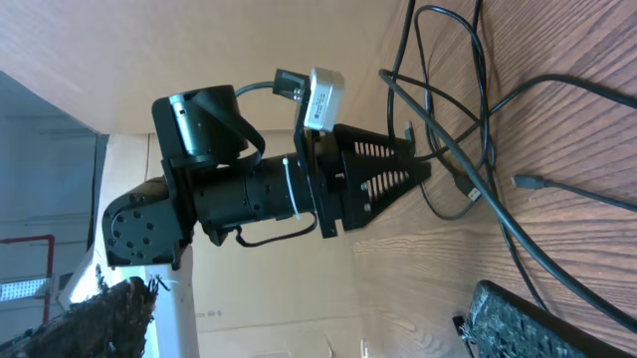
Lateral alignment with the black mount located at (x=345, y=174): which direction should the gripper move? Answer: Right
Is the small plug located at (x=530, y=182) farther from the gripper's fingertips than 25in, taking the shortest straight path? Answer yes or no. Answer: No
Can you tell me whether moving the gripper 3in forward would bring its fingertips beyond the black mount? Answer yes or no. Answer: No
